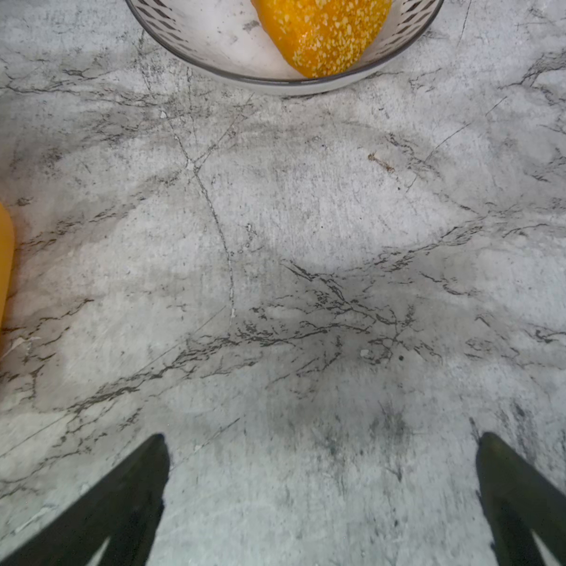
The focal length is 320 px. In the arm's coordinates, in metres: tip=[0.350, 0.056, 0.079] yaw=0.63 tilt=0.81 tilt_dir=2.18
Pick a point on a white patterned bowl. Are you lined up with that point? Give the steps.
White patterned bowl: at (211, 32)
Going straight down, the gripper lands at: (321, 433)
Gap right in the image ~ -0.081 m
Gap up in the image ~ 0.237 m
Image right, in the arm's axes = (cos(yaw), sin(yaw)) = (cos(0.63), sin(0.63)) = (0.808, 0.589)
Image up, in the arm's axes = (-sin(yaw), cos(yaw)) = (-0.589, 0.808)
Move = gap right * image right + gap up * image up = -0.081 * (0.808, 0.589) + 0.237 * (-0.589, 0.808) = (-0.205, 0.144) m
Goal = tip + move = (0.350, 0.056) + (-0.205, 0.144) = (0.145, 0.200) m
Distance to move = sqrt((-0.205)**2 + 0.144**2) = 0.251 m
Lined up (within 0.02 m)? 0.251 >= 0.02, so no
